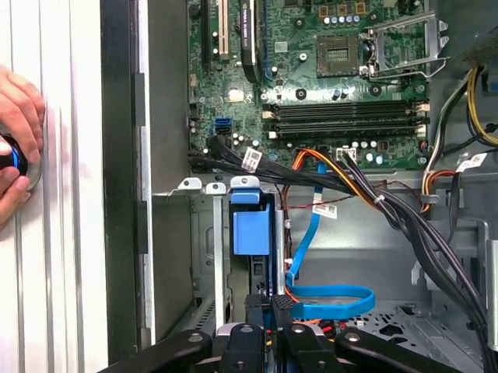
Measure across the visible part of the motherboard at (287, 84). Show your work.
Physical size ≈ 24.4 cm
Endpoints: (189, 84), (426, 84)
Size in pixels = 426 - 189 = 237 px
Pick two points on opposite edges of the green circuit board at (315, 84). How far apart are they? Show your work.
Physical size ≈ 24.4 cm
Endpoints: (189, 84), (426, 84)
Size in pixels = 426 - 189 = 237 px
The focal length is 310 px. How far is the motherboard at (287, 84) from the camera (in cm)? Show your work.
Depth = focal length × physical size / size in pixels = 310 × 24.4 / 237 = 31.9 cm
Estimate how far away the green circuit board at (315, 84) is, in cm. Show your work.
Depth = focal length × physical size / size in pixels = 310 × 24.4 / 237 = 31.9 cm
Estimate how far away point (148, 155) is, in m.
0.183
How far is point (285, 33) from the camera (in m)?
0.324
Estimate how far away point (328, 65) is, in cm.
31.7
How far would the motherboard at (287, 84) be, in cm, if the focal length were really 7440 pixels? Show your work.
Depth = focal length × physical size / size in pixels = 7440 × 24.4 / 237 = 766.0 cm
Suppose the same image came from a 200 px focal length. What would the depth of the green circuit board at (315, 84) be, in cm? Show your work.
Depth = focal length × physical size / size in pixels = 200 × 24.4 / 237 = 20.6 cm
